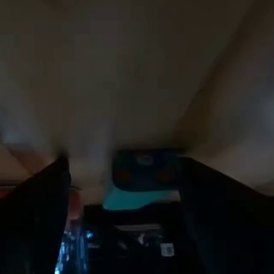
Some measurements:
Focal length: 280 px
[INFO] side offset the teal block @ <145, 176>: 0.4 centimeters right
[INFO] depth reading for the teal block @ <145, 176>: 9.5 centimeters
